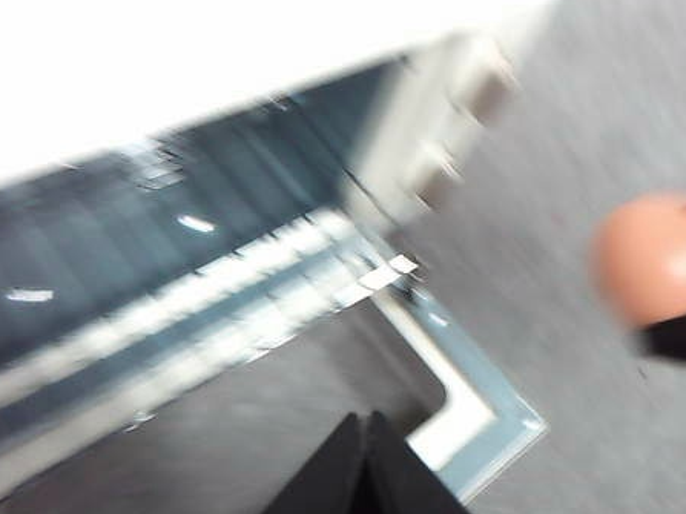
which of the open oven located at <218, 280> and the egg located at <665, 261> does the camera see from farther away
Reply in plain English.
Checking the open oven located at <218, 280> against the egg located at <665, 261>, the farther from the camera turns out to be the open oven.
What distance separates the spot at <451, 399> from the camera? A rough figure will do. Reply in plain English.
The camera depth at the spot at <451, 399> is 17 inches.
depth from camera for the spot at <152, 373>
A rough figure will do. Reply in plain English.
The photo places the spot at <152, 373> at a depth of 16 inches.
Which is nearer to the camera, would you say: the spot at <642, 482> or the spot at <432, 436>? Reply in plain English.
Of the two, the spot at <642, 482> and the spot at <432, 436>, the one nearest the camera is the spot at <432, 436>.
